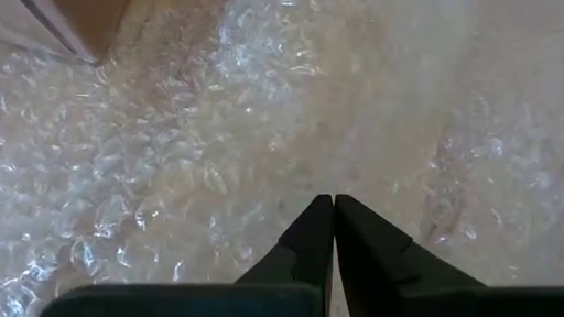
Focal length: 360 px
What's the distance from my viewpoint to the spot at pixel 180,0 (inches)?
That's 5.6 inches.
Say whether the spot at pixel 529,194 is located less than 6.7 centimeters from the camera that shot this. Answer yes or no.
no
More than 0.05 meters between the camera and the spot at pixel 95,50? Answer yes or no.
yes
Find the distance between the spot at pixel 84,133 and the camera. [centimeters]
Roughly 12.5 centimeters from the viewpoint.
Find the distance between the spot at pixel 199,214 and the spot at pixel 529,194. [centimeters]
Around 13.8 centimeters, point to point.
